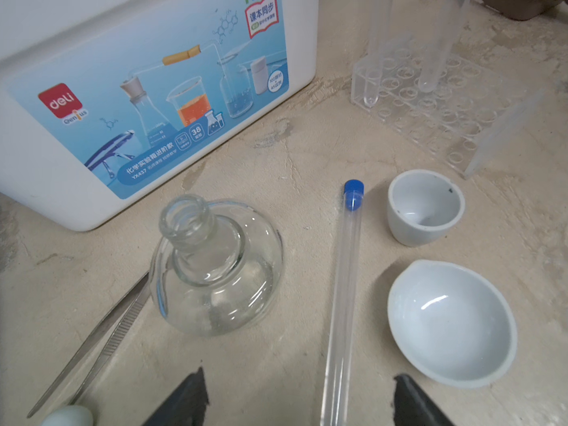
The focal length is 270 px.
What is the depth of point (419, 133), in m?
0.244
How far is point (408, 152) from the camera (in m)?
0.239
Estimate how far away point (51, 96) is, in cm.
15.3
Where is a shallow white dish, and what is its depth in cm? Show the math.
Pixel: (452, 324)
Edges: (425, 374), (478, 274)
Apparent size = √((478 − 425)² + (374 − 274)²) = 113 px
True size ≈ 6.4 cm
Distance = focal length × true size ÷ apparent size = 270 × 6.4 ÷ 113 = 15.3 cm
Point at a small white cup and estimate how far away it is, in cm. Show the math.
Pixel: (425, 201)
Edges: (412, 170), (435, 239)
Apparent size = √((435 − 412)² + (239 − 170)²) = 73 px
True size ≈ 4.7 cm
Distance = focal length × true size ÷ apparent size = 270 × 4.7 ÷ 73 = 17.4 cm
